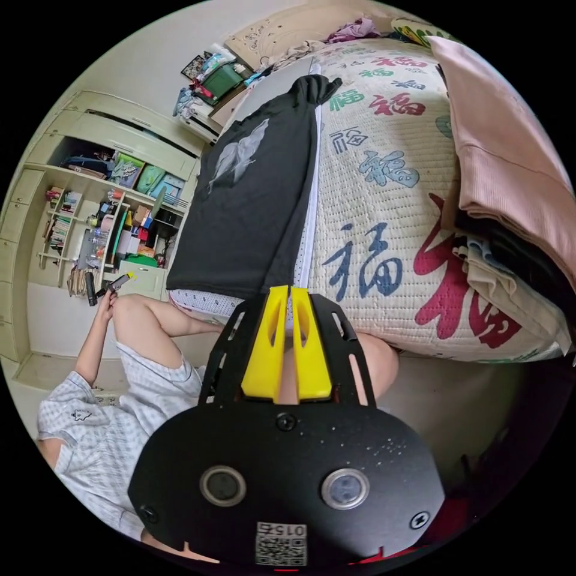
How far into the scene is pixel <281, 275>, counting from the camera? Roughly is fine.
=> Around 21 centimetres
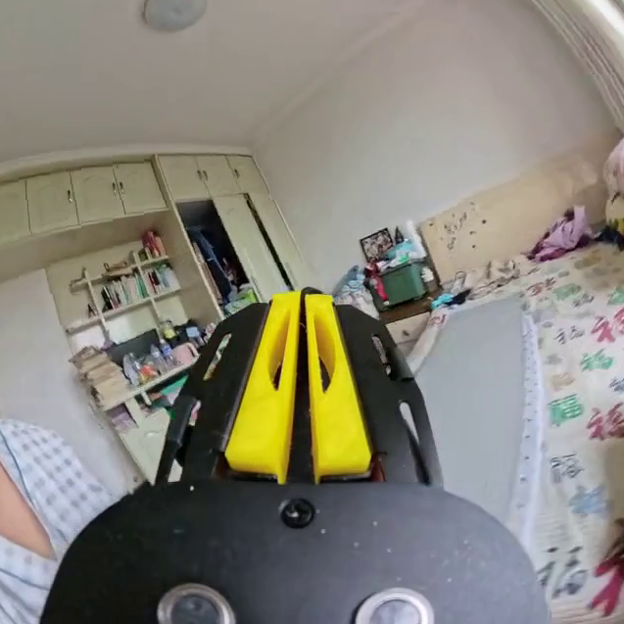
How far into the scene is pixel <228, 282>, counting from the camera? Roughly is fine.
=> Around 234 centimetres
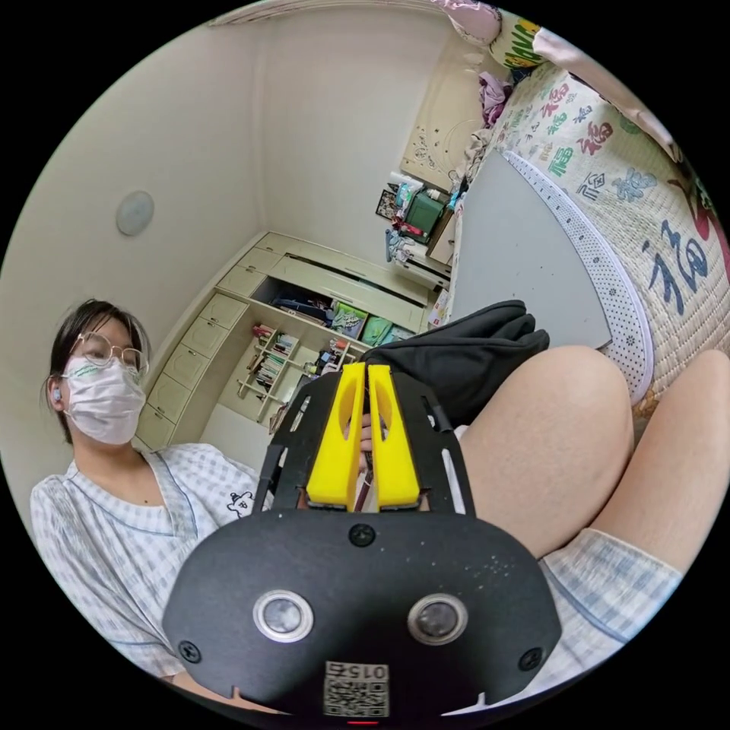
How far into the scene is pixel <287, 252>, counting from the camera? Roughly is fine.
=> Around 247 centimetres
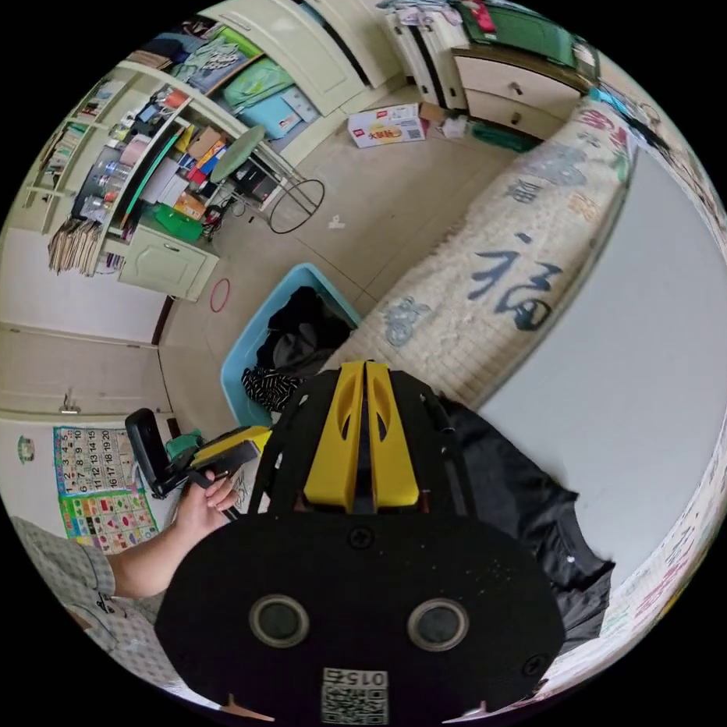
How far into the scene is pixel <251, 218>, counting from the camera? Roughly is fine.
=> Around 119 centimetres
